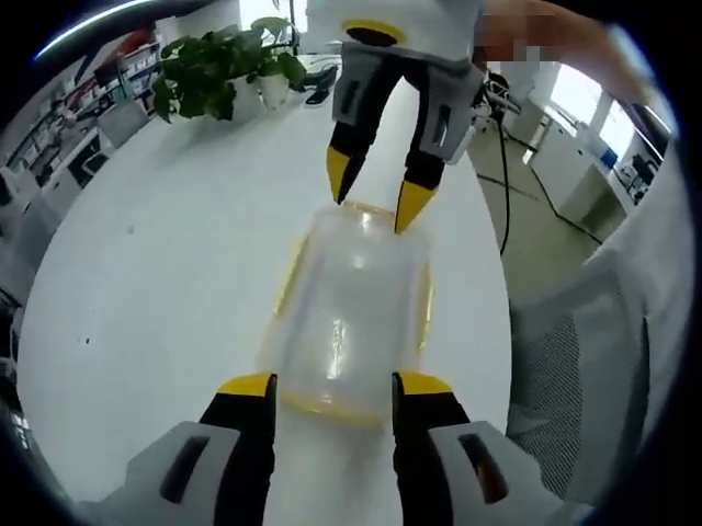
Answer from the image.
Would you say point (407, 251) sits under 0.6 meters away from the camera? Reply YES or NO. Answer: YES
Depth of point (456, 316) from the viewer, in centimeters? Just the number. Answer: 23.6
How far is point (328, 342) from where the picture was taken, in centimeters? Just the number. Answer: 22.1
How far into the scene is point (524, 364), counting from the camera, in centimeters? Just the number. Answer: 21.2
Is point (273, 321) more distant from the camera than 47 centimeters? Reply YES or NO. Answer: NO
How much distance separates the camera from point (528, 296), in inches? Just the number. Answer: 9.0
